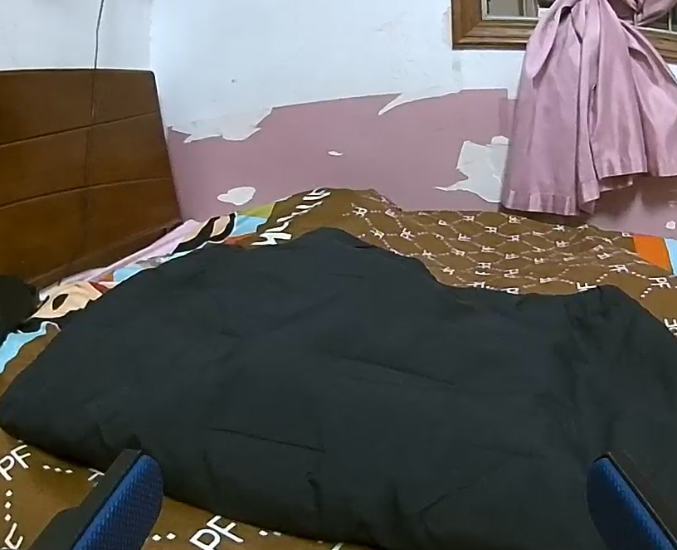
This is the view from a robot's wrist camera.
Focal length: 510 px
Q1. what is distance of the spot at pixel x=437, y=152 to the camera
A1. around 123.8cm

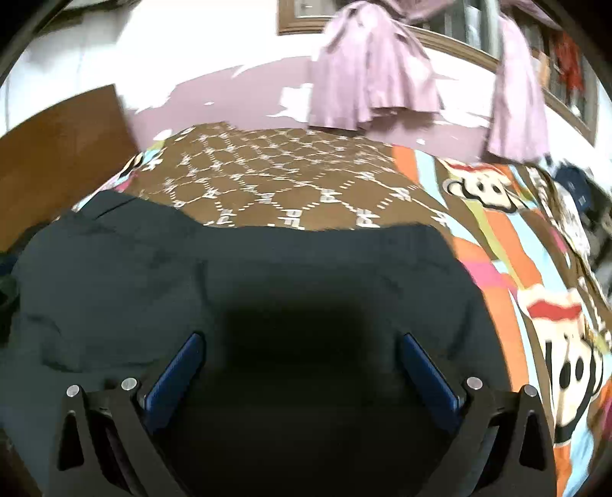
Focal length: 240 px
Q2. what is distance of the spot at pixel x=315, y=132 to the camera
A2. around 70.9cm

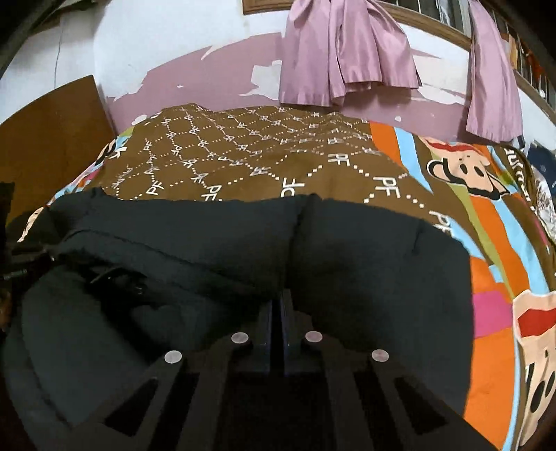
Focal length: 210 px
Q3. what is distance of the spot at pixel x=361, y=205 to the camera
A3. around 15.1cm

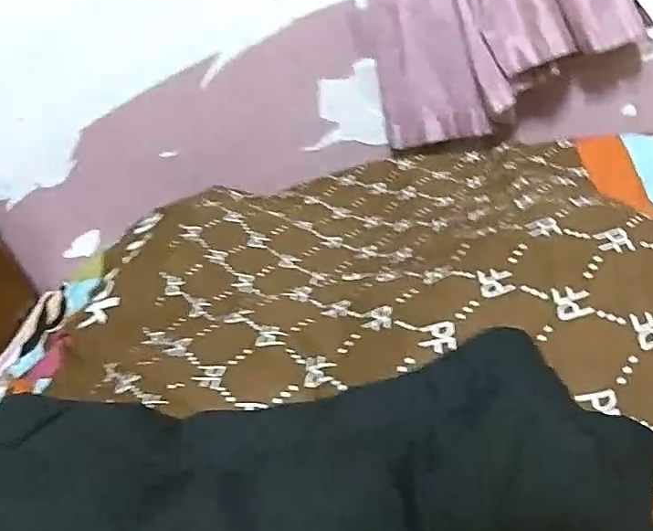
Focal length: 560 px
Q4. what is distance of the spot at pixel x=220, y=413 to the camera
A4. around 28.6cm

